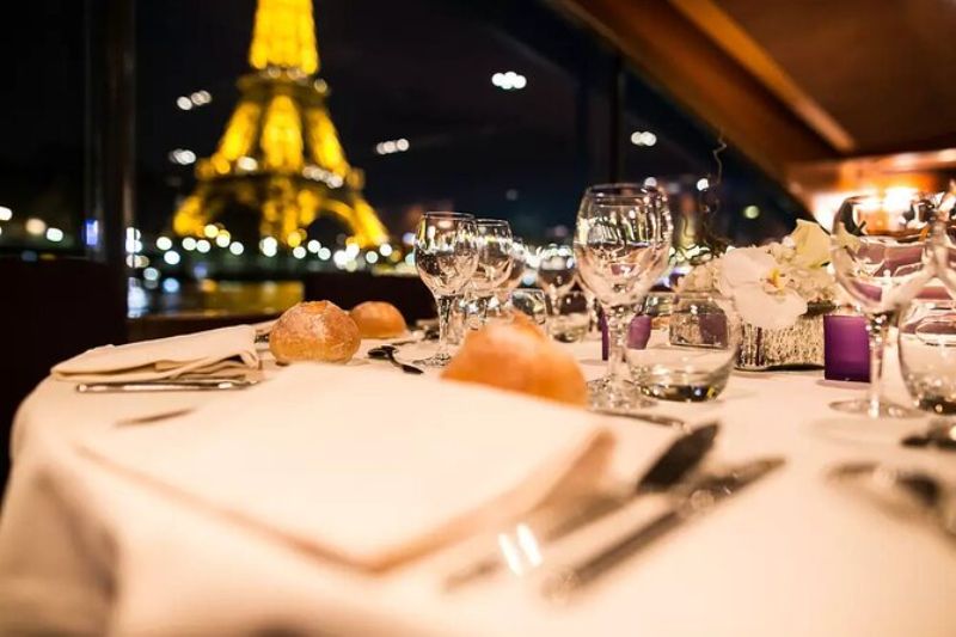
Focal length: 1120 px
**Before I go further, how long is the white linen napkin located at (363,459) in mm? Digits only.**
266

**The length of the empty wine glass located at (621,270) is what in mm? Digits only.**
164

